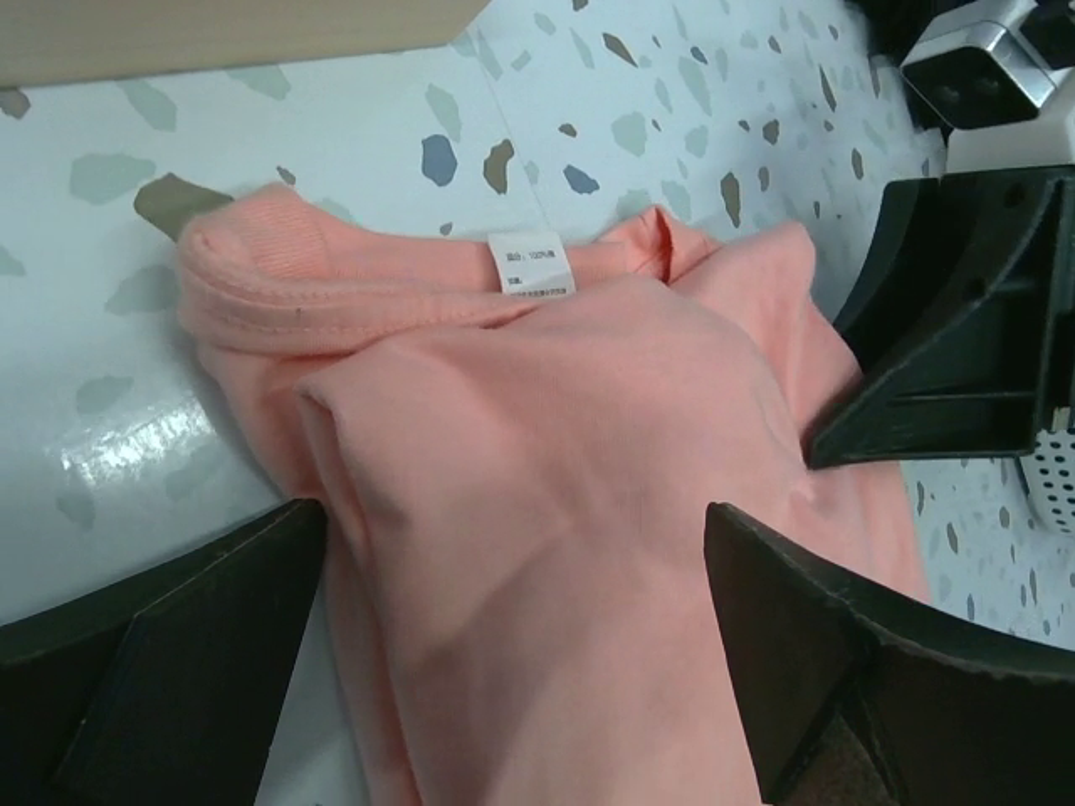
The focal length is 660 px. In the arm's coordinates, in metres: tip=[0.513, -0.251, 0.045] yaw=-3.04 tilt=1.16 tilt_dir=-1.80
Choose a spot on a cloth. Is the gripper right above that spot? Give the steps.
Cloth: pixel (516, 457)
Going straight down, the gripper lands at: (483, 518)
Offset right in the image: about 0.010 m
Offset up in the image: about 0.016 m
Image right, in the arm's axes = (cos(yaw), sin(yaw)) = (cos(-3.04), sin(-3.04)) = (-0.995, -0.101)
Image up, in the arm's axes = (-sin(yaw), cos(yaw)) = (0.101, -0.995)
Move = offset right * image right + offset up * image up = 0.010 * (-0.995, -0.101) + 0.016 * (0.101, -0.995) = (-0.008, -0.017) m
Goal = tip + move = (0.513, -0.251) + (-0.008, -0.017) = (0.505, -0.268) m
Distance to move = sqrt((-0.008)^2 + (-0.017)^2) = 0.019 m
Lined up (within 0.02 m)? 0.019 < 0.02, so yes
